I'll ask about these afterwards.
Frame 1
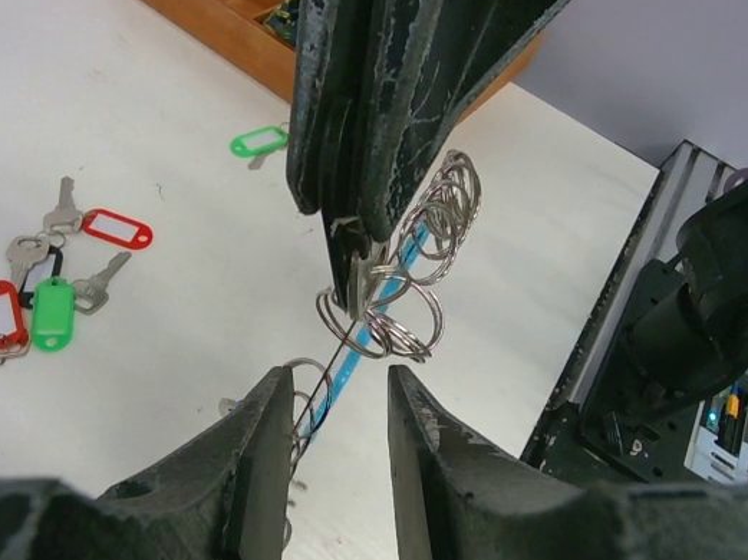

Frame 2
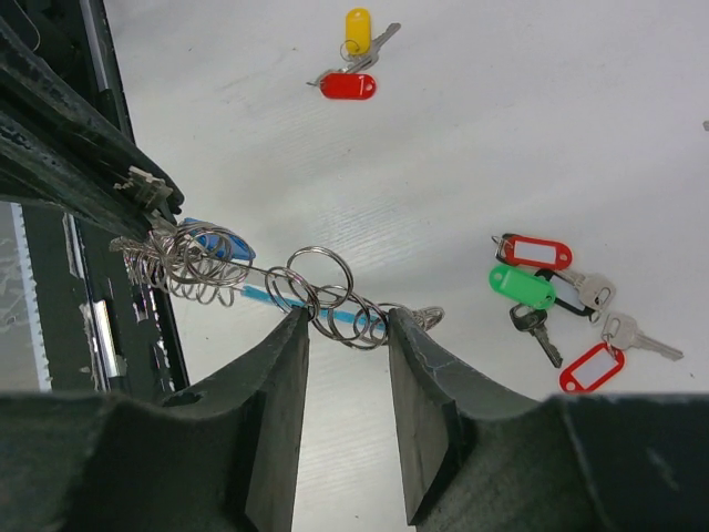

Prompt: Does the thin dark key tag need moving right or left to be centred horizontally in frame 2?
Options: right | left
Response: left

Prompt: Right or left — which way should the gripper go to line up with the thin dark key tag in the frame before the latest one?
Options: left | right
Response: left

